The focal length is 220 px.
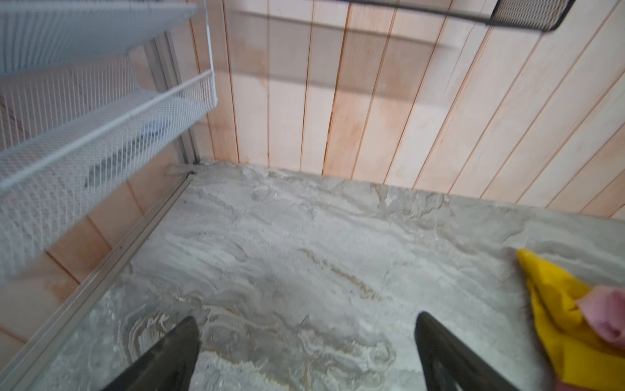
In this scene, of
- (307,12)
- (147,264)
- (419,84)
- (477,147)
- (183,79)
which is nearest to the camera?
(147,264)

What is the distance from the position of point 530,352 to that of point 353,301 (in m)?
0.202

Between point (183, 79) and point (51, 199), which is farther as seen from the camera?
point (183, 79)

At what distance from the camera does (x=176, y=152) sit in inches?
17.34

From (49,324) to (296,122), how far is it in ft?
1.360

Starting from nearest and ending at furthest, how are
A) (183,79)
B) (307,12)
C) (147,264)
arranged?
(147,264)
(307,12)
(183,79)

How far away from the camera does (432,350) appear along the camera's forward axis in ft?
0.268

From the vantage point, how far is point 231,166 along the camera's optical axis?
435mm

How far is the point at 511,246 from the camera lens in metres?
0.359

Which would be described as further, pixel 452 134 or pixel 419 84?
pixel 452 134

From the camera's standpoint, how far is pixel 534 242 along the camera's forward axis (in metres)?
0.371

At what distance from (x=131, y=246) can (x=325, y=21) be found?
0.405m

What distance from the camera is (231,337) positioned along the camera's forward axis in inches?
8.98

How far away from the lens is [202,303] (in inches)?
9.79

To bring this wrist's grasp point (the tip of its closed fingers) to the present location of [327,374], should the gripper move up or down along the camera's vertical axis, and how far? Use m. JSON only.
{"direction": "down", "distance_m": 0.108}

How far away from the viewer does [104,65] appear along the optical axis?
264 mm

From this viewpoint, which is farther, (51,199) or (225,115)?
(225,115)

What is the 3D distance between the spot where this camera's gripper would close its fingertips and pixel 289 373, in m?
0.159

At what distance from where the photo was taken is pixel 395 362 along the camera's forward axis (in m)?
0.227

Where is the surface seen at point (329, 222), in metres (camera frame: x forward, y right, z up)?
(0.356, 0.036, -0.033)

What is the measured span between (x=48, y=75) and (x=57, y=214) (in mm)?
165

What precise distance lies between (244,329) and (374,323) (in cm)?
14.5

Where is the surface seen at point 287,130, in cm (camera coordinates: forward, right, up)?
(42.9, -3.9, 12.8)

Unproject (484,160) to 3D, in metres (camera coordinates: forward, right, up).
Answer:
(0.429, 0.348, 0.073)

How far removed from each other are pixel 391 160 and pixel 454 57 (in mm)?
179

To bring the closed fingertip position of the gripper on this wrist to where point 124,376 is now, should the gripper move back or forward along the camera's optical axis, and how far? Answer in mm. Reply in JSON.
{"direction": "back", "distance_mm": 30}

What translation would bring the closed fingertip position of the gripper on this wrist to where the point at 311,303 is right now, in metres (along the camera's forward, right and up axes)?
(0.167, 0.006, -0.064)
